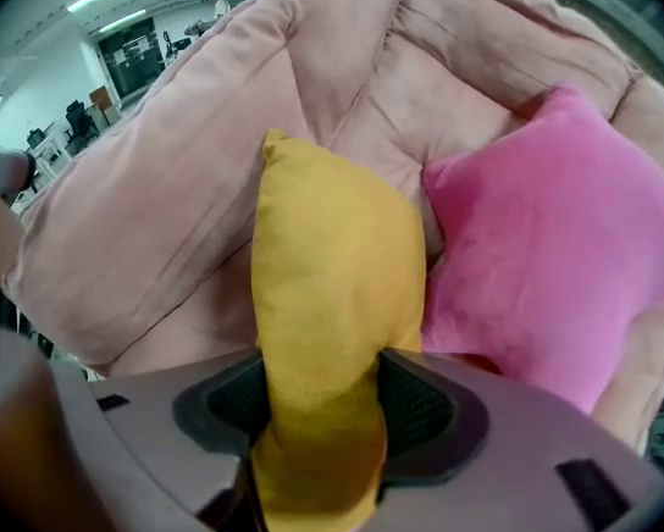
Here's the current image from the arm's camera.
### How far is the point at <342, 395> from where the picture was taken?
7.9 centimetres

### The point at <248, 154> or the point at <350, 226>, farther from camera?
the point at <248, 154>

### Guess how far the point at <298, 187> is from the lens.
10.1 centimetres

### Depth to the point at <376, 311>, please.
9.3 centimetres

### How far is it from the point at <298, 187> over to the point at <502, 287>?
15.2 centimetres

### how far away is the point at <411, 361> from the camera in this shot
6.4 centimetres

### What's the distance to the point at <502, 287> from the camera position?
10.1 centimetres

